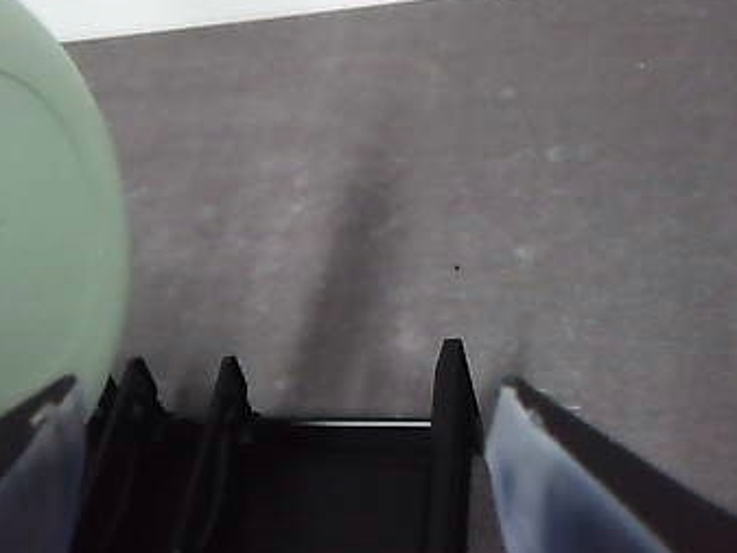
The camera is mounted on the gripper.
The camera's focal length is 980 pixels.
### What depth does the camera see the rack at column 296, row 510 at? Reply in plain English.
Approximately 49.9 centimeters.

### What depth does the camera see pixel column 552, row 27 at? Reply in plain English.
Approximately 73.1 centimeters.

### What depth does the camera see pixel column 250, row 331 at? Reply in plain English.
Approximately 59.2 centimeters.

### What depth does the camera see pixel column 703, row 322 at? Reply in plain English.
Approximately 53.4 centimeters.

